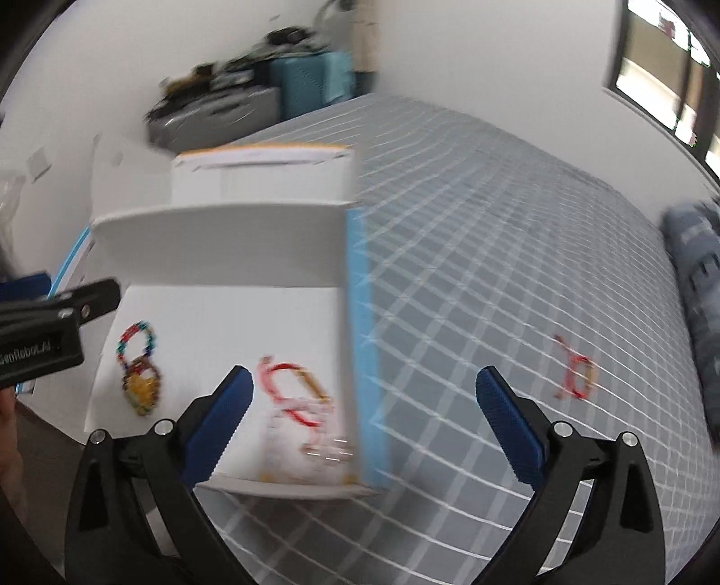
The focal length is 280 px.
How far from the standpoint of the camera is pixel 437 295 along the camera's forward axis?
35.2 centimetres

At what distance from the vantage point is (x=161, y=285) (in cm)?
29.9

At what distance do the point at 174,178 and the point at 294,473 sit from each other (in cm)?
51.9

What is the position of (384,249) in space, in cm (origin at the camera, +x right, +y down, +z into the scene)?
(2.4, -6.4, 40.0)

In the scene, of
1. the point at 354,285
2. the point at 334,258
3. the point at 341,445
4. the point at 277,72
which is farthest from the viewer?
the point at 277,72

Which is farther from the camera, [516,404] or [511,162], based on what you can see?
[511,162]

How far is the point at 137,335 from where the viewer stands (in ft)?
0.823

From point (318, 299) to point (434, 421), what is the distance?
0.186m

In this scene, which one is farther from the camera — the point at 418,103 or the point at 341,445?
the point at 418,103

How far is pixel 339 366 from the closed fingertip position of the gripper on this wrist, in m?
0.152

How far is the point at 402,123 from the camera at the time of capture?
2.708 feet

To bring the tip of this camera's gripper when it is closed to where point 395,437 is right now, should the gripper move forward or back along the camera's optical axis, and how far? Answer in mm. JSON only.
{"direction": "forward", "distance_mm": 103}

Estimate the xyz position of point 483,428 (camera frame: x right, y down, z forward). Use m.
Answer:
(0.118, 0.137, 0.239)

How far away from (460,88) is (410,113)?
0.267 m

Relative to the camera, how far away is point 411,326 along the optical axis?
31.4 cm

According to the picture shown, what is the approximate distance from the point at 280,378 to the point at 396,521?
0.177 m

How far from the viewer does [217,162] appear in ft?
1.327

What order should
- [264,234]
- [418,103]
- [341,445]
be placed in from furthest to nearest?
[418,103]
[264,234]
[341,445]

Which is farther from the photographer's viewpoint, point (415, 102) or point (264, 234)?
point (415, 102)

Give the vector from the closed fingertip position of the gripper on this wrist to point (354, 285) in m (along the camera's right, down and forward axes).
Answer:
(-0.010, -0.042, 0.064)

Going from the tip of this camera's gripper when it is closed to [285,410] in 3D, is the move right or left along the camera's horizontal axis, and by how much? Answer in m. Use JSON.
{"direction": "left", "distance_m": 0.078}

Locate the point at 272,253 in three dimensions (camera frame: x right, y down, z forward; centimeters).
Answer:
(-10.1, -4.3, 28.2)

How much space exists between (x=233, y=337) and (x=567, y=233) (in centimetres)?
72.3

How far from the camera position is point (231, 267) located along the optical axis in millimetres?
292

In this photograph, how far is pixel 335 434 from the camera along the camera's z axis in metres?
0.228

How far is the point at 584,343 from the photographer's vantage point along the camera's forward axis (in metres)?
0.327

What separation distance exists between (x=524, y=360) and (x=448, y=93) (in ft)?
3.622
